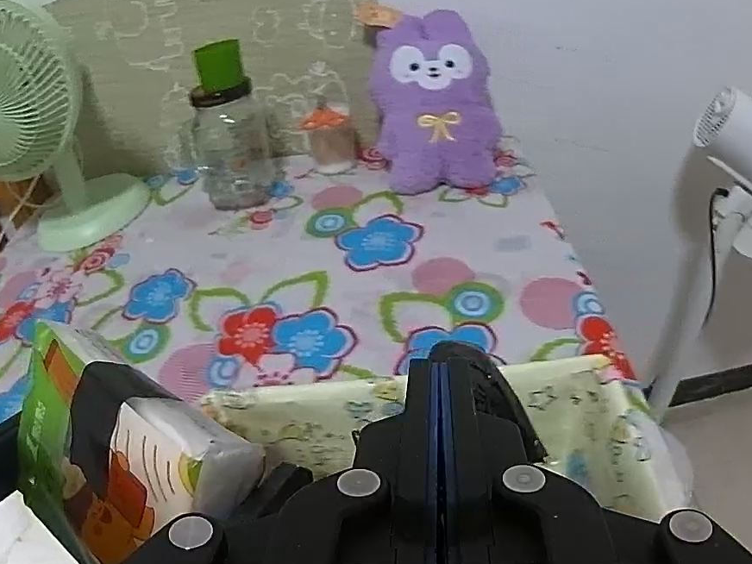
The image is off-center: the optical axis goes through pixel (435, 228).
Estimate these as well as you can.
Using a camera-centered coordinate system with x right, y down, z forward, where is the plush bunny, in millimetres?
[7, -121, 557]
